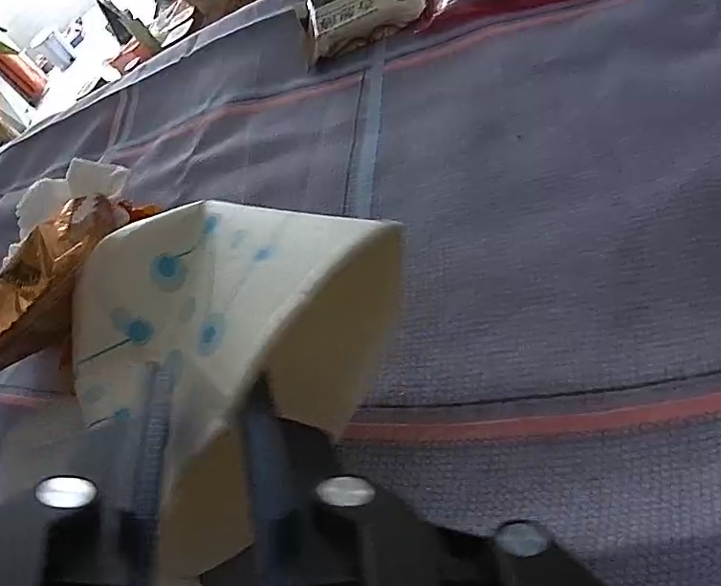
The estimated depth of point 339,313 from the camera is 0.119 metres.
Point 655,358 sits 0.116 metres from the camera.
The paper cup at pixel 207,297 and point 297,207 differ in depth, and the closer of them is the paper cup at pixel 207,297.
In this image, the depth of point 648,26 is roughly 0.161 metres.
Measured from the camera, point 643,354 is 0.118 metres away.
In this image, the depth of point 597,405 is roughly 0.117 metres.
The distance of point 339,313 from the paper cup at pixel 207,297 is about 0.029 metres.
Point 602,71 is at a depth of 0.163 metres.
